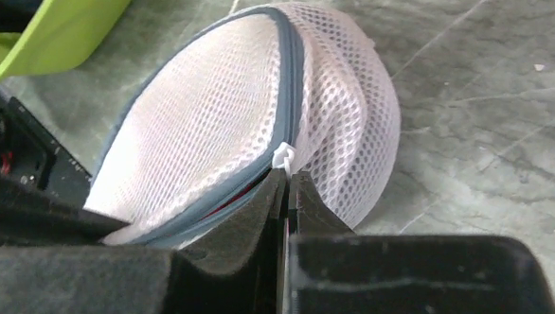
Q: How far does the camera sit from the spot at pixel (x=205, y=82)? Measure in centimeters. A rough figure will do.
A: 21 cm
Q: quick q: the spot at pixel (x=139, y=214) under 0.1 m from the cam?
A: nope
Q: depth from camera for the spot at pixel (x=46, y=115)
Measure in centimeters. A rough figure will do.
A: 46 cm
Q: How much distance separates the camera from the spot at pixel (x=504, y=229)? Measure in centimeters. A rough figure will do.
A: 22 cm
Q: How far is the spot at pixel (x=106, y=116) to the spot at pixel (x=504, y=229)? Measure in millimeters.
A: 348 mm
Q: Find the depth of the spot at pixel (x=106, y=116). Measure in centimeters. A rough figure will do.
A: 40 cm
